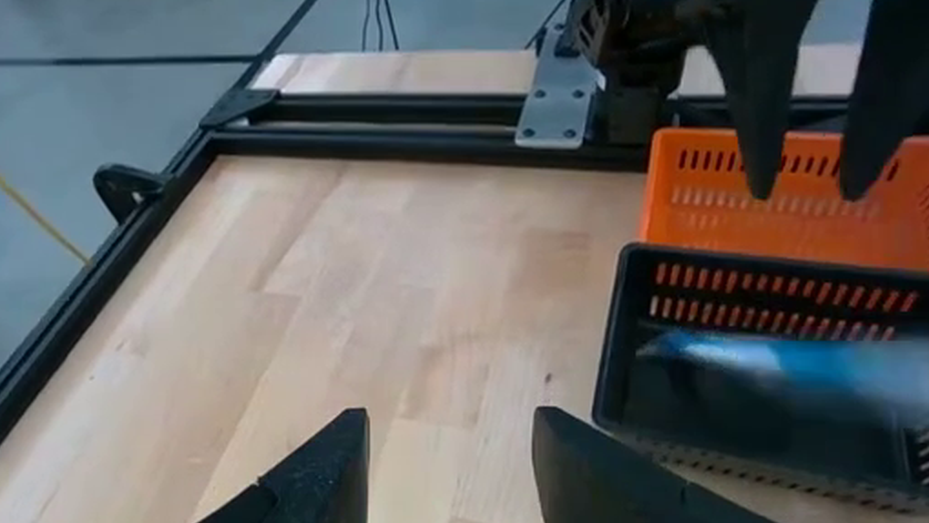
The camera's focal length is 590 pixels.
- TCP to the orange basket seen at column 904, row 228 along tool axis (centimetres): 23.3
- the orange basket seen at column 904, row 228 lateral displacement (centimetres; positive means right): 27.8
